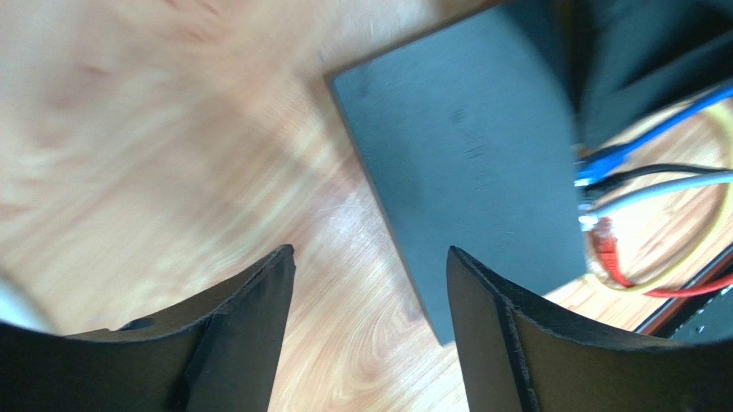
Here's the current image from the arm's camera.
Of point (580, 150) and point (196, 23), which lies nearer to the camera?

point (196, 23)

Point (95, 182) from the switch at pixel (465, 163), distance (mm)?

167 mm

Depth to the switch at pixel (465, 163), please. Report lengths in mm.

173 mm

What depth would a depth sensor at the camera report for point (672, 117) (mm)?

206 mm

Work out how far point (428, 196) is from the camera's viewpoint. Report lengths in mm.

177 mm

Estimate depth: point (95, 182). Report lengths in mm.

163 mm

